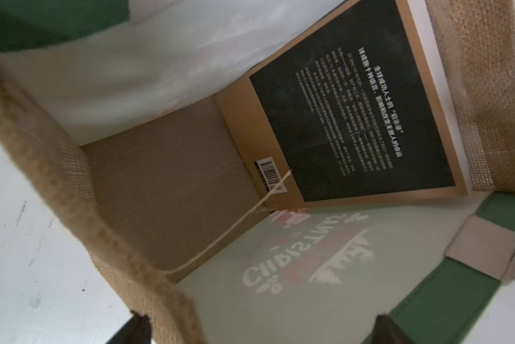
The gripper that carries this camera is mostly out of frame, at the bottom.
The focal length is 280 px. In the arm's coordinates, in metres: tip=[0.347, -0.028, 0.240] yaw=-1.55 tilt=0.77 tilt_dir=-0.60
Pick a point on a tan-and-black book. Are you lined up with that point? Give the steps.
Tan-and-black book: at (347, 116)
Going straight down, the gripper lands at: (153, 251)
Gap right in the image ~ 0.119 m
Gap up in the image ~ 0.109 m
Image right, in the arm's axes = (cos(yaw), sin(yaw)) = (cos(-1.55), sin(-1.55)) = (0.021, -1.000)
Image up, in the arm's axes = (-sin(yaw), cos(yaw)) = (1.000, 0.021)
Move = gap right * image right + gap up * image up = 0.119 * (0.021, -1.000) + 0.109 * (1.000, 0.021) = (0.111, -0.117) m
New position = tip + move = (0.347, -0.028) + (0.111, -0.117) = (0.458, -0.145) m
Length of the move = sqrt(0.111**2 + (-0.117)**2) = 0.161 m
Lined up (within 0.02 m)? 0.161 >= 0.02, so no
